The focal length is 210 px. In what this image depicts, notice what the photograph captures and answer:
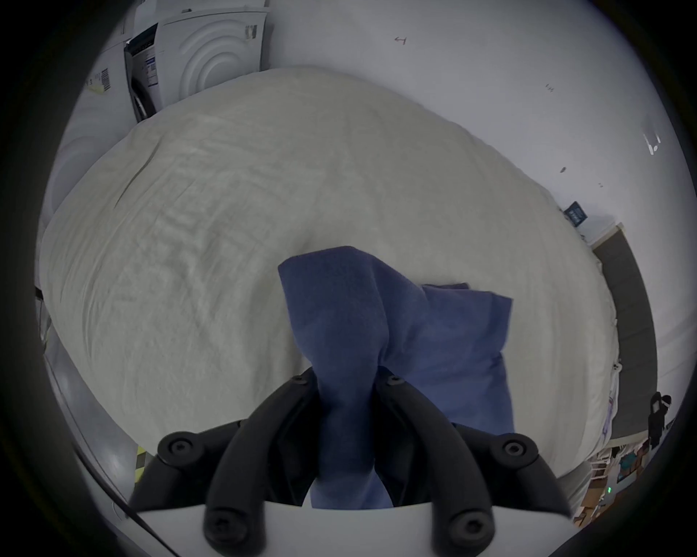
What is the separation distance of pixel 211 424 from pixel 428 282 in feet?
0.840

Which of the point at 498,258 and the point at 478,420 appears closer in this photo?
the point at 478,420

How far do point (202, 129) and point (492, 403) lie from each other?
24.42 inches

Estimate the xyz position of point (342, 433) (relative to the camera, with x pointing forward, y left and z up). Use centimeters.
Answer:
(7.7, 0.3, -7.1)

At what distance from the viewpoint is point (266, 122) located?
28.4 cm

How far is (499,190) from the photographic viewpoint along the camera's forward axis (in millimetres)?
389

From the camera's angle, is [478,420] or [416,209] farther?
[416,209]

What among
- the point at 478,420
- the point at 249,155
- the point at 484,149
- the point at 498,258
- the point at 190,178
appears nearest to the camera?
the point at 478,420

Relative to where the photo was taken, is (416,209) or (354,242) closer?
(354,242)

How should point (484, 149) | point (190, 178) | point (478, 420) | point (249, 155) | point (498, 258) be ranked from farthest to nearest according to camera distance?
point (484, 149) > point (498, 258) > point (249, 155) > point (190, 178) > point (478, 420)

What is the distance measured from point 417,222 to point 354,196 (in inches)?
3.52

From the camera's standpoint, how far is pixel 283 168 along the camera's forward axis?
0.239 metres

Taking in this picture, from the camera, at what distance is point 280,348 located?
158 millimetres

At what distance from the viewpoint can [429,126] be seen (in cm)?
46.0

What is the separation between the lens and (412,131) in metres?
0.391

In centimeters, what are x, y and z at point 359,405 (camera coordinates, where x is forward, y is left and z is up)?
(8.4, -0.5, -5.9)

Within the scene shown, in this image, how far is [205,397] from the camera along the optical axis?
0.124 meters

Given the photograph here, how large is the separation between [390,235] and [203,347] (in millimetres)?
224

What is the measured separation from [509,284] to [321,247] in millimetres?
286

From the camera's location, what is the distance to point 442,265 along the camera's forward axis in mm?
237

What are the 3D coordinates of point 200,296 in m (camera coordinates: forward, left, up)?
(0.155, 0.136, -0.015)

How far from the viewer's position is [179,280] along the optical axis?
0.154 meters

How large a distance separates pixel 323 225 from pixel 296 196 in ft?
0.173
